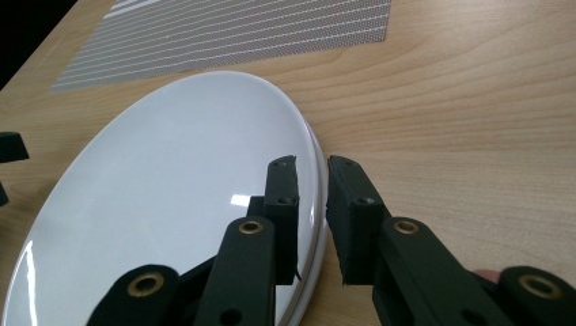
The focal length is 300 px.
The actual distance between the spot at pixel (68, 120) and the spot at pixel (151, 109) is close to 18.9 centimetres.
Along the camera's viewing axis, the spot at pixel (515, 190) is 12.3 centimetres out.
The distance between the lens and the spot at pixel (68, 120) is 33.4 centimetres.
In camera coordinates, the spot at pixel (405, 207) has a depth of 13.8 centimetres.
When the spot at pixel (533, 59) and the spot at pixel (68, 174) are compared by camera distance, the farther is the spot at pixel (68, 174).
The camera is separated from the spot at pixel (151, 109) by 21.8 centimetres.
